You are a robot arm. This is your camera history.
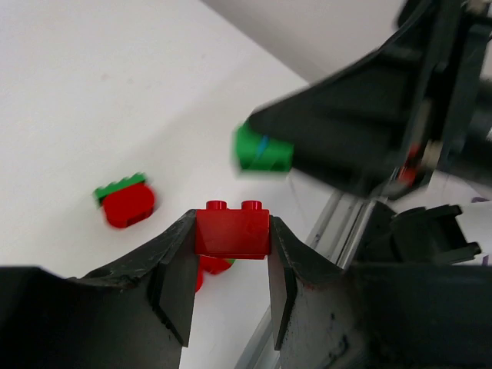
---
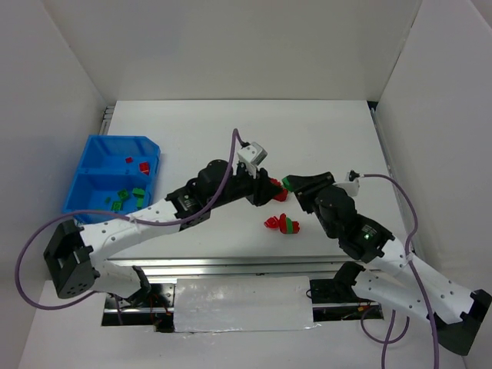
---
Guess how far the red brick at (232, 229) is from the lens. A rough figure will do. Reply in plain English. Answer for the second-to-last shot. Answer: It's about 132 mm away.
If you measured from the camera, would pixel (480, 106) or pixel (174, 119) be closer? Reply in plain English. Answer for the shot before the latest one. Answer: Pixel (480, 106) is nearer.
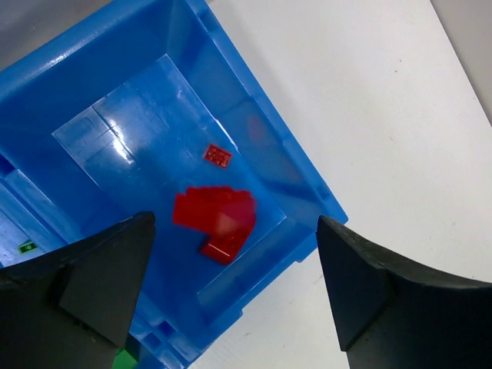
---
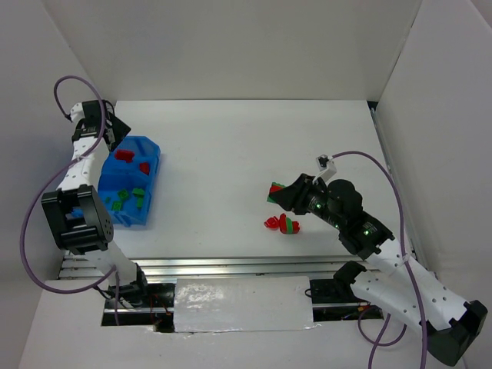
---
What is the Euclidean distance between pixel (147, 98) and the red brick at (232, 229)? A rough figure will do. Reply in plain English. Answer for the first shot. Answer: That's roughly 399 mm.
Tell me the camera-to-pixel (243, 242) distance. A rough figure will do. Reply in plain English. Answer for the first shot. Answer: Approximately 130 mm.
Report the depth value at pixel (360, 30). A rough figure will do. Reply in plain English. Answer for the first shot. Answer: The camera is 538 mm from pixel (360, 30).
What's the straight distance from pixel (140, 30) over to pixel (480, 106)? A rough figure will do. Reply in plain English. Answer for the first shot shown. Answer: Estimated: 538 mm.
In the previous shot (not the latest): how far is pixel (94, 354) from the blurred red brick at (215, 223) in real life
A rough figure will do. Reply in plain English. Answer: 185 mm or so.
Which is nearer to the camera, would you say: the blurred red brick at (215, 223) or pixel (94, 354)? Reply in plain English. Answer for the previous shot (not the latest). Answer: Pixel (94, 354) is the nearer one.
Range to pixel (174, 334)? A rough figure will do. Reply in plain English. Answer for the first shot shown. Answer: 94 mm, roughly.
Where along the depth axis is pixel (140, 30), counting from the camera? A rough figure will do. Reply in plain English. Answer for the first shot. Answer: Close to 524 mm.
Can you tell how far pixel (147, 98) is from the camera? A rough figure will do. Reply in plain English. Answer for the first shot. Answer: Somewhere near 468 mm.
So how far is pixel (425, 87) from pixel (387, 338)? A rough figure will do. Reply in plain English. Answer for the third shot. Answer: approx 384 mm
